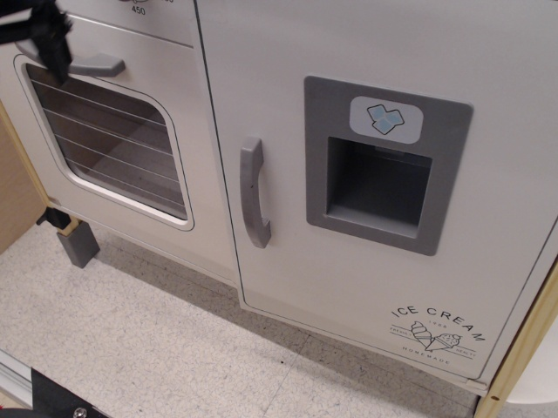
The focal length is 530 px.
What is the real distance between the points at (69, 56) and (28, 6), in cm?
5.9
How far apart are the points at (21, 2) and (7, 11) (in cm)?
1.0
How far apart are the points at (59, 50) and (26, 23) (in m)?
0.026
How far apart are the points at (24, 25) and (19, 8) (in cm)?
2.0
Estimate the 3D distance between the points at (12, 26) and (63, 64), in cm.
3.7
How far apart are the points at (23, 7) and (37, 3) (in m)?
0.009
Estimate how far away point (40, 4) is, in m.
0.328
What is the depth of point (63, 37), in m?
0.360
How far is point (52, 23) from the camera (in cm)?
34.3
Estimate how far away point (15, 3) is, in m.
0.329
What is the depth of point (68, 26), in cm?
34.9
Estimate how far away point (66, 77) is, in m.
0.373
